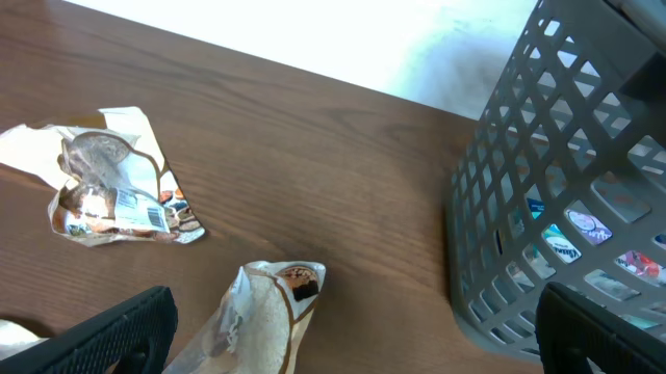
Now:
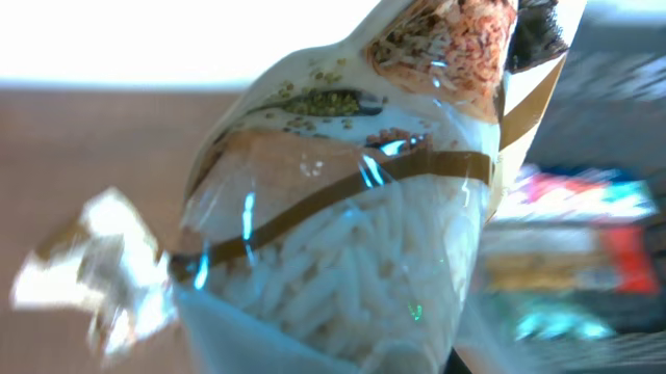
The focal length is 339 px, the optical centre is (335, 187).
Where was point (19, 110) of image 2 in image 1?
[87, 26]
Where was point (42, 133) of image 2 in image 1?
[99, 46]
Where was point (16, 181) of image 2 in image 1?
[52, 71]
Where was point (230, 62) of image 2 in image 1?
[304, 39]
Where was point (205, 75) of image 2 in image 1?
[275, 47]
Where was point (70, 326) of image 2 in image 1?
[31, 209]
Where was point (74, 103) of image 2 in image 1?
[141, 36]
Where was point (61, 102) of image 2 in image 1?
[130, 32]
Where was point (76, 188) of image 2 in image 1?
[109, 93]
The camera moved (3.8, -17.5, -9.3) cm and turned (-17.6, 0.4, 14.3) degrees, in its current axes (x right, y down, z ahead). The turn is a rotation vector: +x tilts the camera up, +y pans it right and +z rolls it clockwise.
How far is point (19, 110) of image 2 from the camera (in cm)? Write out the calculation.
Match in image 1: (87, 26)
Lens distortion: small
Corrected for the turn = (87, 26) rotated by (17.6, -0.4, -14.3) degrees = (-18, -40)
Disparity in y = -40 - 110 = -150 px
Pixels from centre = -40 - 187 = -227 px
Depth = (focal length * move down - pixels from centre * move ahead) / disparity = (339 * (-17.5) - (-227) * (-9.3)) / (-150) = (-5932.5 - 2111.1) / (-150) = -8043.6 / (-150) = 53.6 cm
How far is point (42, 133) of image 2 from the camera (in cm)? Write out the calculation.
Match in image 1: (99, 46)
Lens distortion: small
Corrected for the turn = (99, 46) rotated by (17.6, -0.4, -14.3) degrees = (8, -17)
Disparity in y = -17 - 133 = -150 px
Pixels from centre = -17 - 187 = -204 px
Depth = (focal length * move down - pixels from centre * move ahead) / disparity = (339 * (-17.5) - (-204) * (-9.3)) / (-150) = (-5932.5 - 1897.2) / (-150) = -7829.7 / (-150) = 52.2 cm
